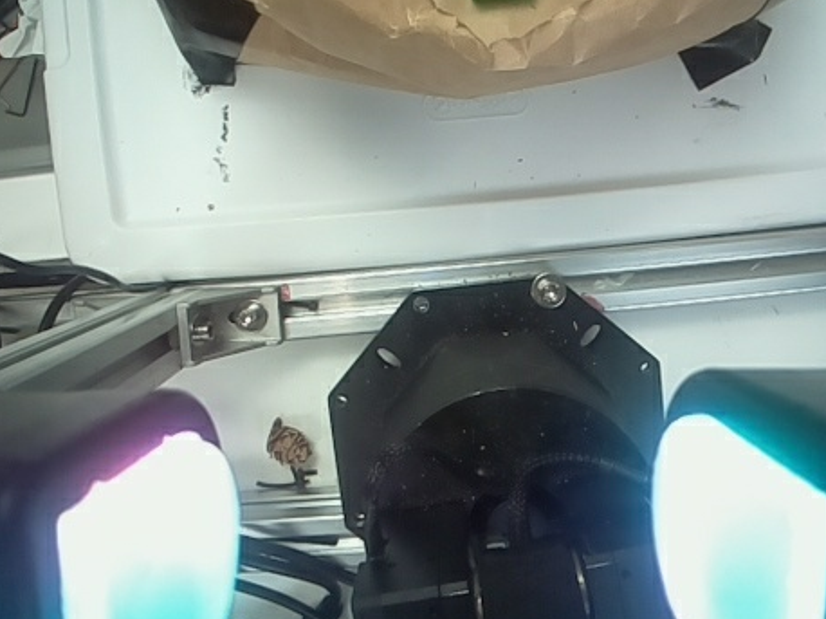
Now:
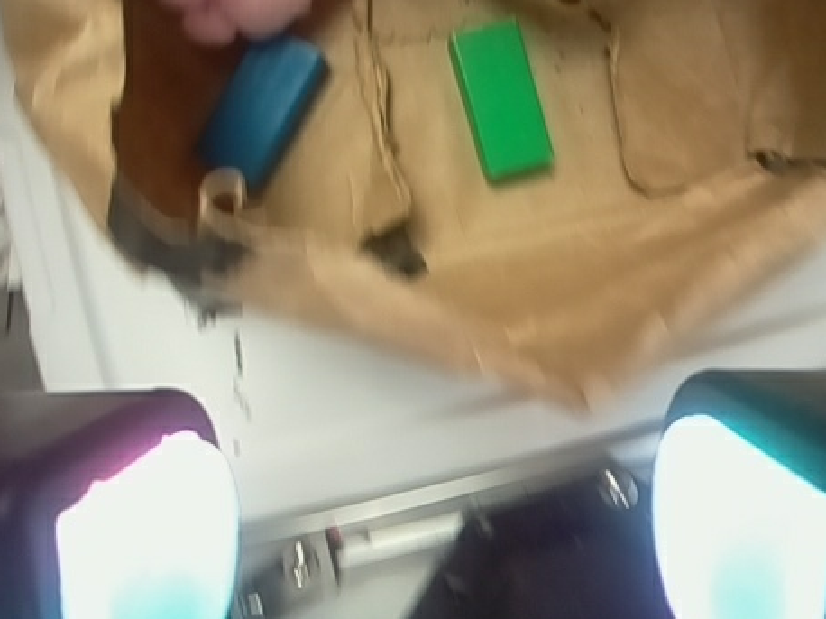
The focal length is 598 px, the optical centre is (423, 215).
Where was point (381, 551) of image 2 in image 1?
[327, 324]
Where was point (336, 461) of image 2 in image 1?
[299, 235]
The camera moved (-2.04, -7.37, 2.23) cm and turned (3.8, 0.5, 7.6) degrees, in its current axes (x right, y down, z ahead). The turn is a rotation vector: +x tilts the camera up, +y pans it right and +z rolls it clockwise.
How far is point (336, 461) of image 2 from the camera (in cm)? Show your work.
Match in image 1: (299, 235)
Lens distortion: small
With the camera's turn undone = (299, 235) rotated by (-3.8, -0.5, -7.6) degrees = (299, 292)
Shift in y = 292 − 461 = -169 px
Pixels from centre = 292 − 215 = 77 px
Depth = (focal length × move down − pixels from centre × move ahead) ÷ shift = (598 × (-7.37) − 77 × 2.23) ÷ (-169) = (-4407.26 − 171.71) ÷ (-169) = -4578.97 ÷ (-169) = 27.1 cm
